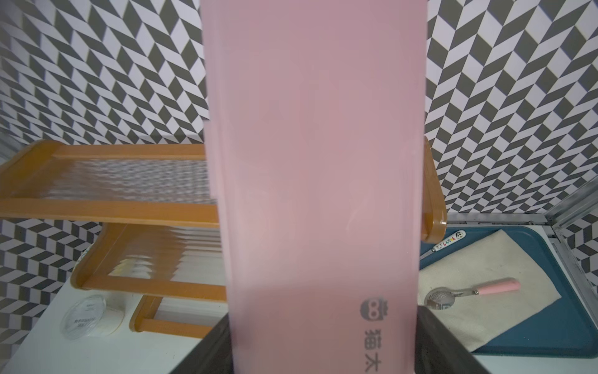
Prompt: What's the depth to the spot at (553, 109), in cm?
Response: 29.0cm.

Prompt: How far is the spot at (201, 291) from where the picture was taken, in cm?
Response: 28.8cm.

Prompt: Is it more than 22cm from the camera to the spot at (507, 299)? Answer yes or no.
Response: Yes.

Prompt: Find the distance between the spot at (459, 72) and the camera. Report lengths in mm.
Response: 256mm.

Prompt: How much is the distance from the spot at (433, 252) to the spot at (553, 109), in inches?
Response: 11.4in.

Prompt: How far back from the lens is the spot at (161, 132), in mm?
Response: 372mm.

